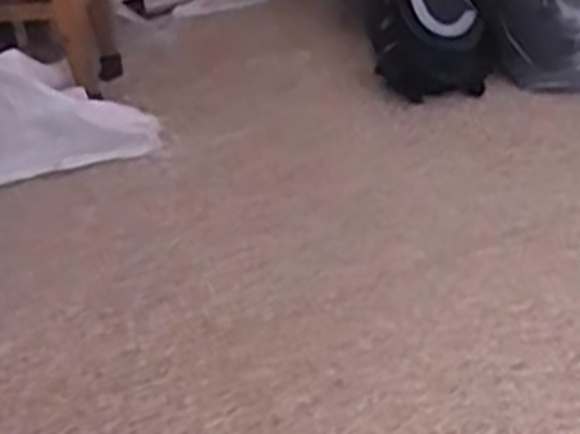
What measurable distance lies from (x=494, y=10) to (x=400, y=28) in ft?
0.530

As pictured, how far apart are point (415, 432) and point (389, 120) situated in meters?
0.597

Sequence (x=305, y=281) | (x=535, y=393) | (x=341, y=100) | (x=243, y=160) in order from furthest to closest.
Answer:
1. (x=341, y=100)
2. (x=243, y=160)
3. (x=305, y=281)
4. (x=535, y=393)

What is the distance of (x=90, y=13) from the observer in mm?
1385

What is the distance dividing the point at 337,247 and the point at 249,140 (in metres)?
0.243

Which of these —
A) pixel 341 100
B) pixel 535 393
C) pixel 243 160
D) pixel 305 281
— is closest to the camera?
pixel 535 393

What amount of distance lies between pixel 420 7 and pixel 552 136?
30.5 cm

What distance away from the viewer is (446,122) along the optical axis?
60.04 inches

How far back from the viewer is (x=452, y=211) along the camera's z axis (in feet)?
4.457

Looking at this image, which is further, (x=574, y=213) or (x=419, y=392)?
(x=574, y=213)

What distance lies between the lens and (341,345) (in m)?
1.190

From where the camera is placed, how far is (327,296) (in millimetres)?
1247

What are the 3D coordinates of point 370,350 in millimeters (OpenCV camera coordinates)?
(99, 164, 1177)

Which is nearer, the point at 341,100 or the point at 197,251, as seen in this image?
the point at 197,251

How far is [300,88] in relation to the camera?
158.0cm

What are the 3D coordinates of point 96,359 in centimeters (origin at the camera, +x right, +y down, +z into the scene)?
(-23.6, 17.4, 119.1)

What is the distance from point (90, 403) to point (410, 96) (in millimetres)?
727

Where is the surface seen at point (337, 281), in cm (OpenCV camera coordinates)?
(6.3, 8.5, 126.6)

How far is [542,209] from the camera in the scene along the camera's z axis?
4.458ft

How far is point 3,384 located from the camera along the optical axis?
3.858 ft

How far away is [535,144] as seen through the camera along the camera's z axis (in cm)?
148.4

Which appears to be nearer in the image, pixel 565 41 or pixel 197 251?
pixel 197 251

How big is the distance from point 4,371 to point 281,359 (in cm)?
33.6
